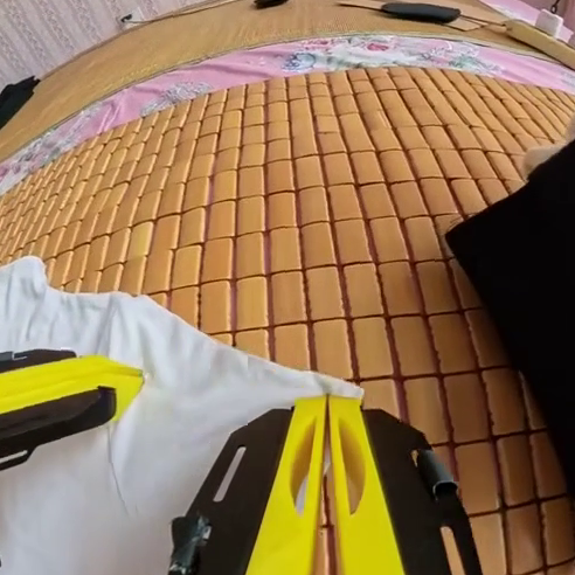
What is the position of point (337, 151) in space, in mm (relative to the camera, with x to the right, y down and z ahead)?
(38, -114, 268)

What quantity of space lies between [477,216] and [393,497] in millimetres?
151

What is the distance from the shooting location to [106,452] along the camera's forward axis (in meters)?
0.17

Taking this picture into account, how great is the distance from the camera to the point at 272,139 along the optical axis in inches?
11.55

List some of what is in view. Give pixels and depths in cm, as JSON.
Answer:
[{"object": "shirt", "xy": [66, 517], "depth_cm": 15.0}]

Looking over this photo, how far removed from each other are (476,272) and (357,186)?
11.7 cm

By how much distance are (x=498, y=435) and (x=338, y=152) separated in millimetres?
238

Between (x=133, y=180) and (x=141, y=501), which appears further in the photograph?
(x=133, y=180)

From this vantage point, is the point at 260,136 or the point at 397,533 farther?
the point at 260,136

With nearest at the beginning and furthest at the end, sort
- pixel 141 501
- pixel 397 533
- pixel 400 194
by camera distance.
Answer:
pixel 397 533 → pixel 141 501 → pixel 400 194

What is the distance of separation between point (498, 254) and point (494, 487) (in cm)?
11.8

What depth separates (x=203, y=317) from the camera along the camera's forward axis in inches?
7.96

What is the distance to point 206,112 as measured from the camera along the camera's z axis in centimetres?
35.3

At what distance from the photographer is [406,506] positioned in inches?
2.37

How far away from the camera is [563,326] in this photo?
10.8 cm

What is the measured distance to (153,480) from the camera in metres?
0.15

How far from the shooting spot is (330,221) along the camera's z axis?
8.96 inches

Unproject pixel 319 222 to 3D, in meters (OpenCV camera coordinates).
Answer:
(0.021, -0.045, 0.228)
